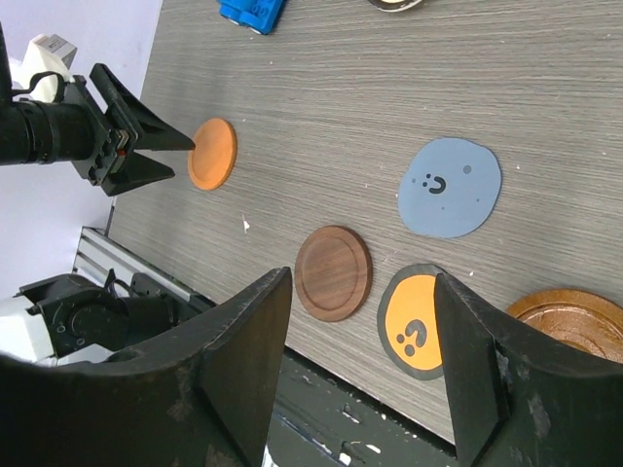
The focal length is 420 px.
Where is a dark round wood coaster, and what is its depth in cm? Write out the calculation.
Position in the image: (332, 273)
Endpoints: (333, 225), (333, 321)
Size in the image = 321 - 225 = 96 px
Real size ~ 8.9 cm
Distance from the camera = focal length * real size / size in the image = 420 * 8.9 / 96 = 38.9 cm
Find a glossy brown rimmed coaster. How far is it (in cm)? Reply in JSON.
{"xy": [586, 326], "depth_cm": 26.6}
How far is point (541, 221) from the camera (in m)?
0.297
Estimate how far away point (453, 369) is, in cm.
11.5
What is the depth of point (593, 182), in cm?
28.0
